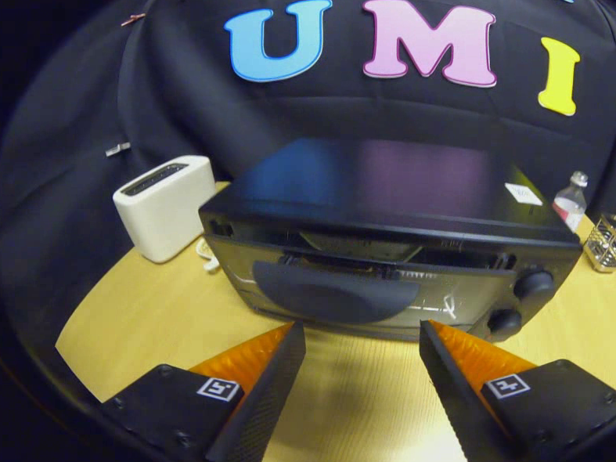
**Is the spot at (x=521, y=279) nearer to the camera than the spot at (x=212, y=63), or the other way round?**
The nearer one is the spot at (x=521, y=279).

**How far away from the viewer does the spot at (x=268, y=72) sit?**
That's 62.6cm.

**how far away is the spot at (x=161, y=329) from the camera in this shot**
30.6cm, roughly.

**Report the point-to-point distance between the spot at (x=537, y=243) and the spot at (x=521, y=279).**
Around 4.0cm, point to point.

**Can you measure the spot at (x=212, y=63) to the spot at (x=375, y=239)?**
Just about 86.9cm.

